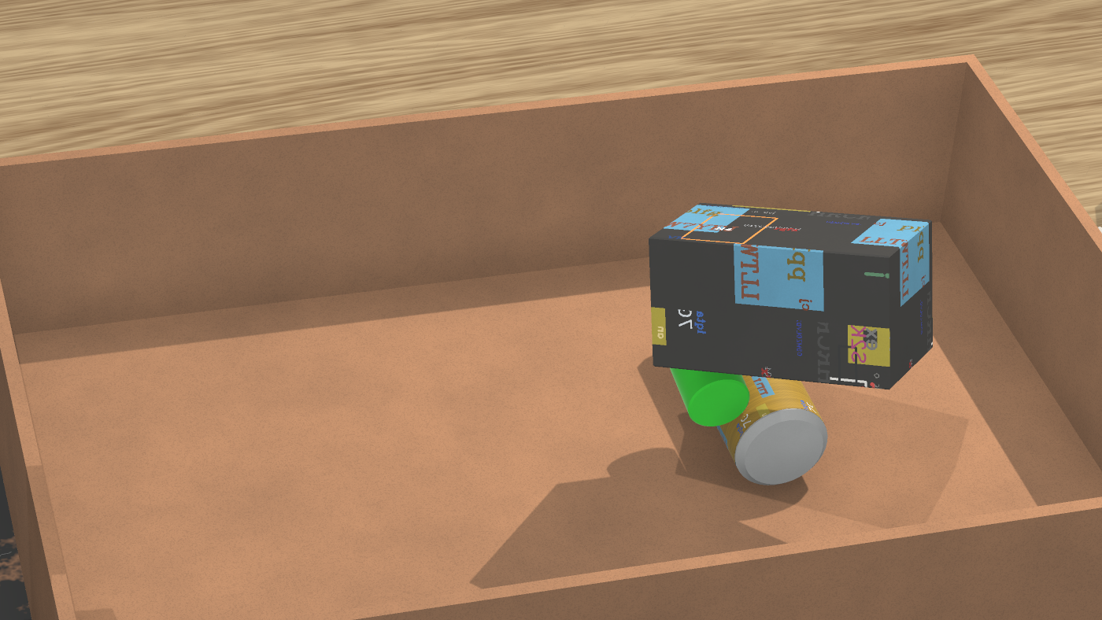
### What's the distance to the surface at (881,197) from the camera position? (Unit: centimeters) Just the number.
181

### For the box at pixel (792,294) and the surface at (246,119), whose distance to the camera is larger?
surface at (246,119)

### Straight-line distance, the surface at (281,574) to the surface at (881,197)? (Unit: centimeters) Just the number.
48

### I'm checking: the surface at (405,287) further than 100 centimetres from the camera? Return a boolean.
true

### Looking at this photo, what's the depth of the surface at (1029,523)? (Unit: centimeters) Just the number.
144

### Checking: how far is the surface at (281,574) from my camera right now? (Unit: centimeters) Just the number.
155

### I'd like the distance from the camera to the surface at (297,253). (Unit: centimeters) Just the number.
172

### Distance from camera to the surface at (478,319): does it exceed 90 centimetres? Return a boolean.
true

